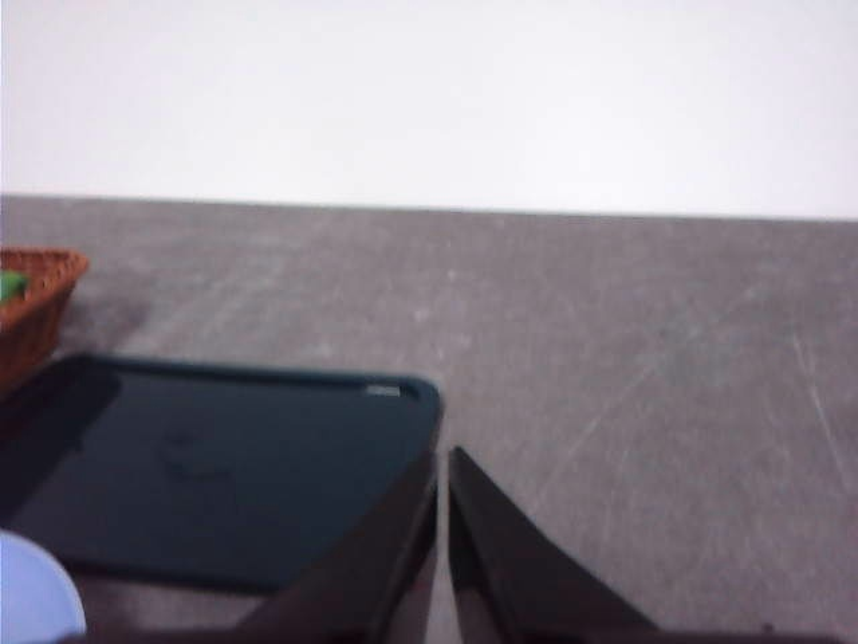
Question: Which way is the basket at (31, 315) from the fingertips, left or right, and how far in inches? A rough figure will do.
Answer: left: 10

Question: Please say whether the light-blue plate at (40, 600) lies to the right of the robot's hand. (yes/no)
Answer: No

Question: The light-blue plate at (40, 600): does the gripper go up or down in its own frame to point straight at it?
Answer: down

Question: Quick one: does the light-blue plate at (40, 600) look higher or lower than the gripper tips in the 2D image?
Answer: Lower

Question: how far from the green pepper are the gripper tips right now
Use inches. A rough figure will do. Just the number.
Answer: 15

